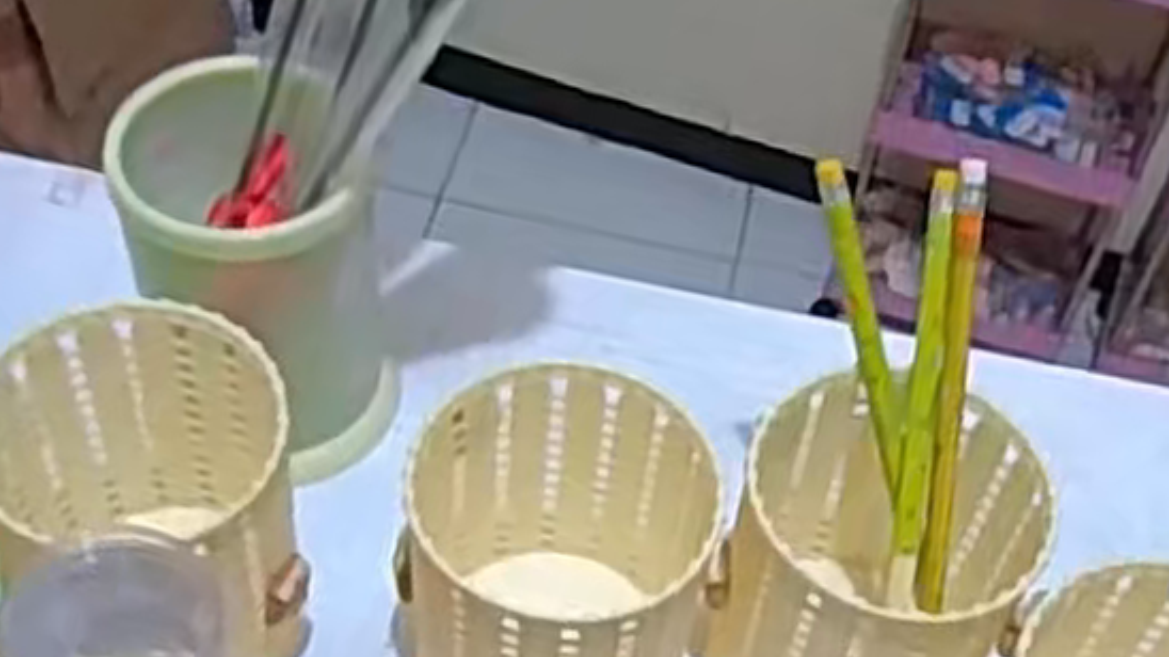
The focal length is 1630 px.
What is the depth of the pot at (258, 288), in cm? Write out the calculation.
Opposite edges: (124, 98), (390, 425)
Physical size ≈ 13.2 cm
Size in pixels = √((390 − 124)² + (425 − 98)²) = 422 px
Distance from the camera = focal length × physical size / size in pixels = 1630 × 13.2 / 422 = 51.0 cm
